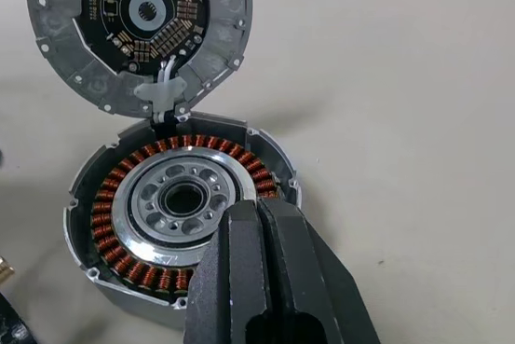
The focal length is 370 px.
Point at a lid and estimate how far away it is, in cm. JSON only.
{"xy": [142, 27], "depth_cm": 15.0}
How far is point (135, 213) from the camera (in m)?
0.15
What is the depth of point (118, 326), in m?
0.14
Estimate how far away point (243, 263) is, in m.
0.07
